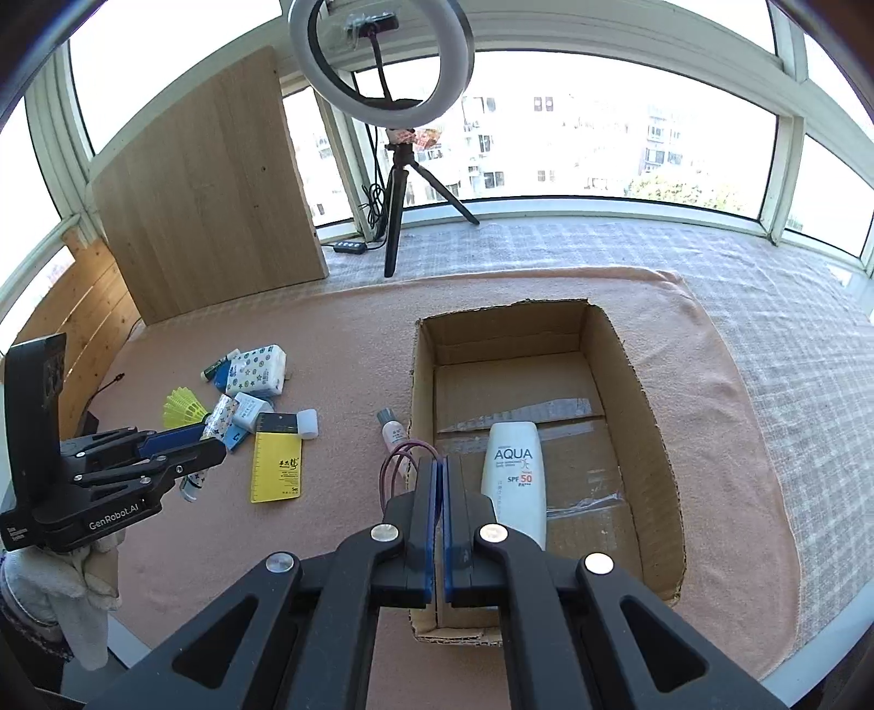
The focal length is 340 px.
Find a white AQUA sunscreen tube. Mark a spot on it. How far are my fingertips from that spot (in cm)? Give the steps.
Where the fingertips would meet: pixel (441, 472), depth ≈ 12.9 cm
White AQUA sunscreen tube: pixel (517, 475), depth ≈ 22.9 cm
Forward = object depth - fingertip depth = 22.9 - 12.9 = 10.0 cm
Right of the fingertips ≈ 5.5 cm
Down from the fingertips ≈ 3.2 cm
Distance = √(forward² + right² + down²) = √(10.0² + 5.5² + 3.2²) = 11.9 cm
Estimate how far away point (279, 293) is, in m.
0.512
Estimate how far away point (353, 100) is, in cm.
32.6
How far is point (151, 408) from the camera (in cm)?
40.2
